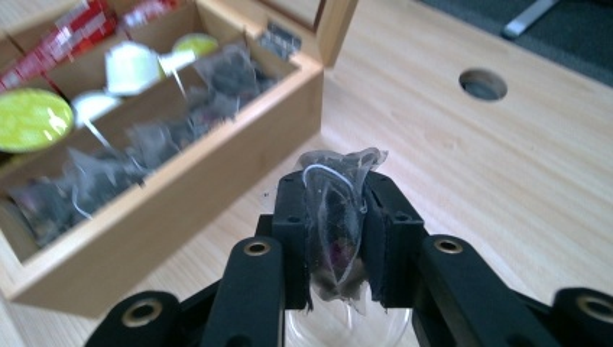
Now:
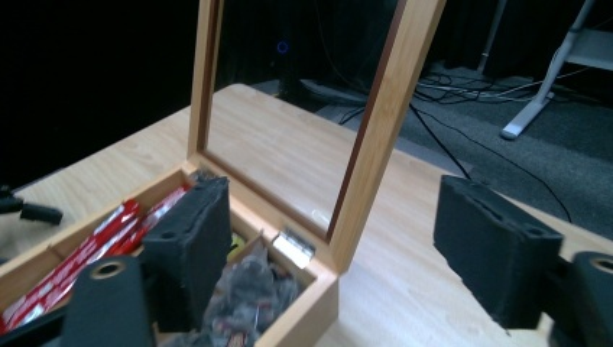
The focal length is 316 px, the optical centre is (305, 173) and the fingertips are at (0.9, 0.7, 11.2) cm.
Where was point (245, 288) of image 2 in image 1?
[226, 74]
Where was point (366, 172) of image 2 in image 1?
out of view
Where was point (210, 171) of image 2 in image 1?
out of view
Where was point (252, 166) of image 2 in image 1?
out of view
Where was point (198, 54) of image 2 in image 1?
out of view
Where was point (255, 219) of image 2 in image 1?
[237, 18]
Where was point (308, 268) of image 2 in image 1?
[292, 60]
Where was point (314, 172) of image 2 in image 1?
out of view
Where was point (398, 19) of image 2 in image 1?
out of view
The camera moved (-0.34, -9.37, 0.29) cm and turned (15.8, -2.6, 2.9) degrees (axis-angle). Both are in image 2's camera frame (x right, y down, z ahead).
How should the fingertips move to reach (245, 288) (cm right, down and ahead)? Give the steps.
In image 1: (226, 74)
Lens distortion: small
Corrected for the turn = (226, 74) rotated by (-15.8, 2.6, -2.9) degrees = (242, 168)
Shift in y = 168 - 288 = -120 px
Pixels from centre = 168 - 173 = -5 px
Depth = (focal length × move down - pixels from centre × move ahead) / shift = (316 × (-9.37) - (-5) × 0.29) / (-120) = (-2960.92 - (-1.45)) / (-120) = -2959.47 / (-120) = 24.7 cm
Right of the camera ≈ -4.8 cm
Down from the camera ≈ 9.1 cm
From the fingertips = (right, down, depth) - fingertips = (-4.8, 9.1, 24.7) - (0.9, 0.7, 11.2) = (-5.7, 8.4, 13.5) cm
Is that point where the fingertips would close? no
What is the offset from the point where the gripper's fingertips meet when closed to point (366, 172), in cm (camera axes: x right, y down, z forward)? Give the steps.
In image 1: out of view, so can't triangulate
Depth by eye ≈ 21.5 cm
Right of the camera = (x - centre x) × depth / focal length = (366 - 305) × 21.5 / 316 = 4.2 cm
Down from the camera = (y - centre y) × depth / focal length = (172 - 173) × 21.5 / 316 = -0.1 cm
From the fingertips = (right, down, depth) - fingertips = (4.2, -0.1, 21.5) - (0.9, 0.7, 11.2) = (3.3, -0.8, 10.3) cm
Is that point where the fingertips would close? no
